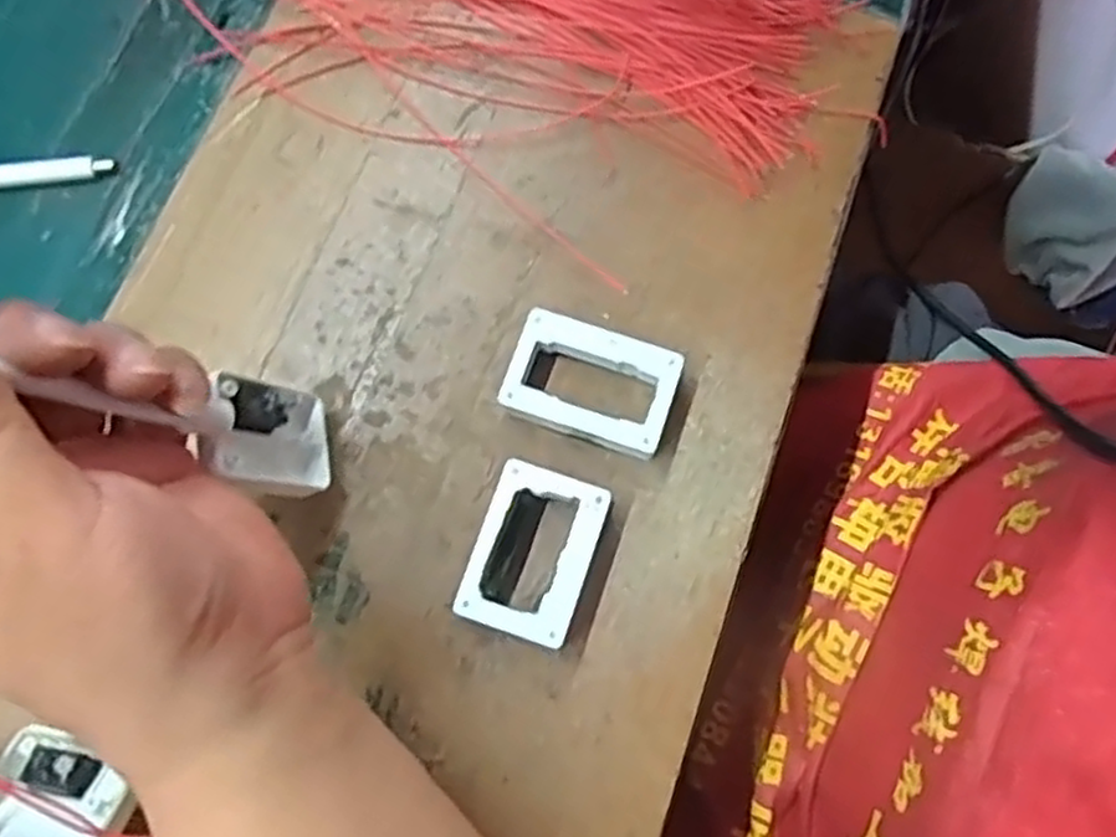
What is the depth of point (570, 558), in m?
0.294
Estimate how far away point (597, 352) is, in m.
0.310
